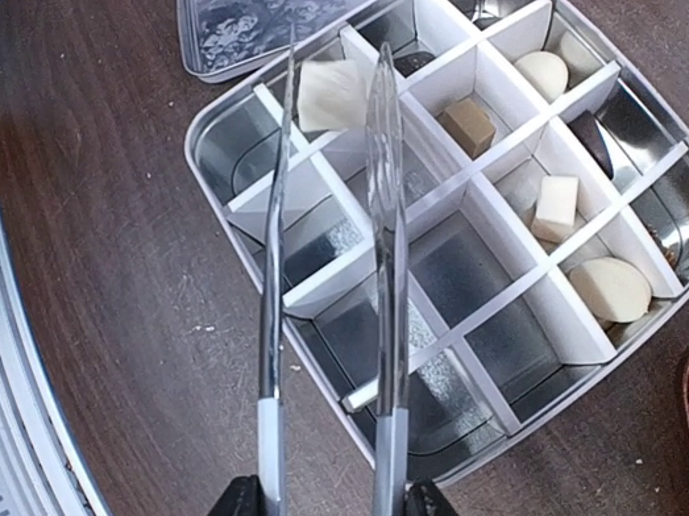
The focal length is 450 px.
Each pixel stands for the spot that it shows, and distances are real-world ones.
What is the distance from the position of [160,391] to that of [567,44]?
0.280 metres

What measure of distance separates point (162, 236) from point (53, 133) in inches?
5.68

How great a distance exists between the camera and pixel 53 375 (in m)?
0.241

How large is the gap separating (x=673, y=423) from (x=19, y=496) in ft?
1.356

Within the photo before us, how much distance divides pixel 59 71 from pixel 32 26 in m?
0.100

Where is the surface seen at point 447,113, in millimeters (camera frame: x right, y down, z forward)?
(49, -68, 199)

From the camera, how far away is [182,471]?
0.707 ft

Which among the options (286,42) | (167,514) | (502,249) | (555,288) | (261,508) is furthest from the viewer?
(286,42)

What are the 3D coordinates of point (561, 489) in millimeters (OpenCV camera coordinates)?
(107, 112, 180)

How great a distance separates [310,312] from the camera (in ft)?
0.633

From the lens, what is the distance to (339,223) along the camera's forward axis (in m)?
0.219

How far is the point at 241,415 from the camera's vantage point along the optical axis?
0.706 ft

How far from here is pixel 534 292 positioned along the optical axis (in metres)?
0.178

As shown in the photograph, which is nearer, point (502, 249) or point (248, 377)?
point (502, 249)

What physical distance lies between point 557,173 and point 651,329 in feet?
0.258

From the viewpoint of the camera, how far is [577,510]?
6.94 inches

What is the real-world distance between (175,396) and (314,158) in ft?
0.486

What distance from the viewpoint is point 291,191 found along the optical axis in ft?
0.632

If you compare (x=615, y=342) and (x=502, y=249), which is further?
(x=502, y=249)

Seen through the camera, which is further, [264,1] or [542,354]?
[264,1]

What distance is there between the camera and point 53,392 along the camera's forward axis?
239 mm

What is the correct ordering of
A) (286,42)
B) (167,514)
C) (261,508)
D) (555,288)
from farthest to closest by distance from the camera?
(286,42), (167,514), (555,288), (261,508)

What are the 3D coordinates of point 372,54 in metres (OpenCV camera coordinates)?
(0.013, -0.089, 0.182)
